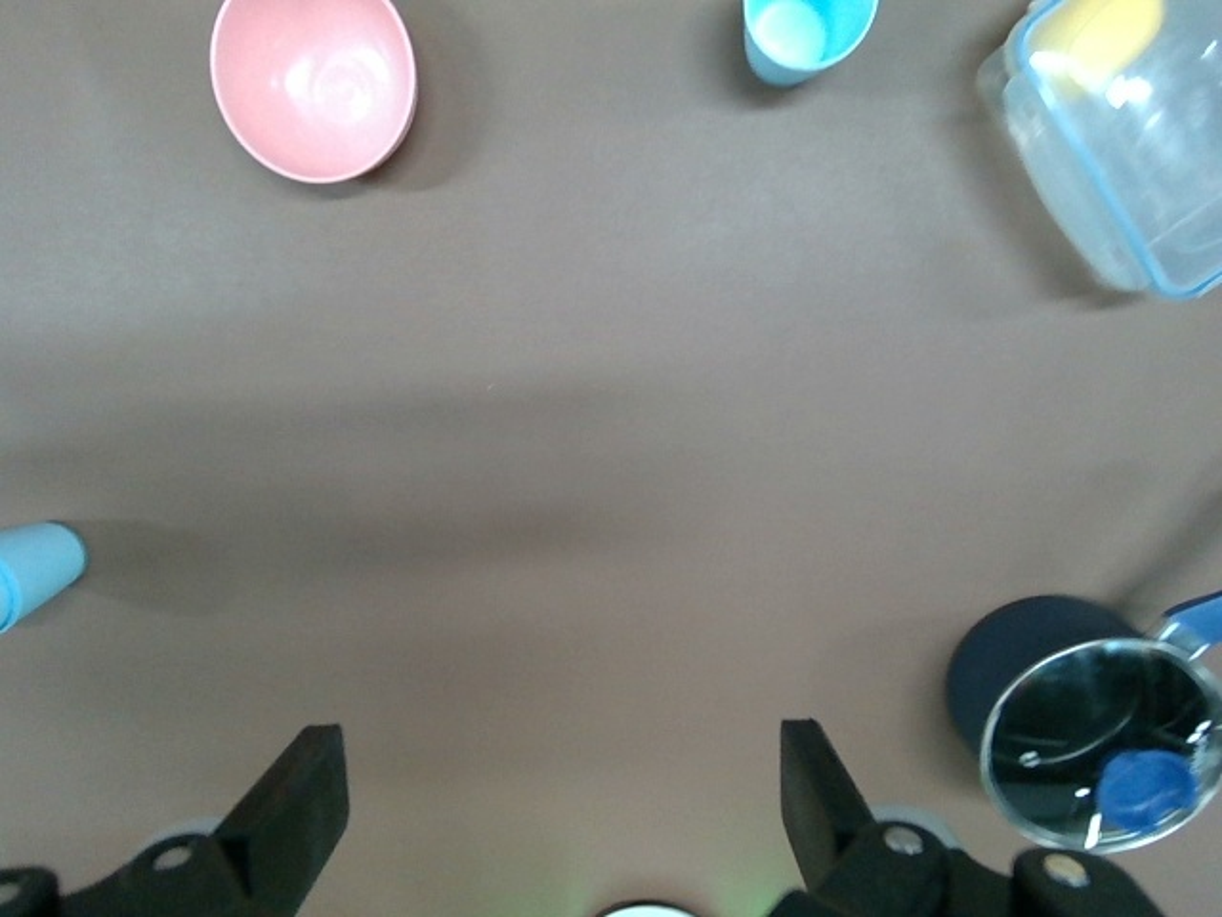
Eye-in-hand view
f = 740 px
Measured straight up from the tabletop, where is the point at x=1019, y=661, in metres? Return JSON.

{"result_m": 0.069}

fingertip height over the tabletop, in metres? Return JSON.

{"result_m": 0.411}

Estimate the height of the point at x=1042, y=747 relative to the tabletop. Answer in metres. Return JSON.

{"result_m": 0.044}

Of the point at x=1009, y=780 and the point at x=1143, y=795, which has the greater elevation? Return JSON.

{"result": "point at x=1143, y=795"}

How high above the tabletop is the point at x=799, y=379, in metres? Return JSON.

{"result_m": 0.000}

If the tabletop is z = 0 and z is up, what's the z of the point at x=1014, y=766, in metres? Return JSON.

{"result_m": 0.061}

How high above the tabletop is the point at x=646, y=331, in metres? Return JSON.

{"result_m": 0.000}

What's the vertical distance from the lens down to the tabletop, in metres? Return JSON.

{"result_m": 0.554}

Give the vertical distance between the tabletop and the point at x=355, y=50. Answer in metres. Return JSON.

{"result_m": 0.017}

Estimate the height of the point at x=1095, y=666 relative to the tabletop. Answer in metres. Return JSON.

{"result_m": 0.045}

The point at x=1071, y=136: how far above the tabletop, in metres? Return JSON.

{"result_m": 0.073}

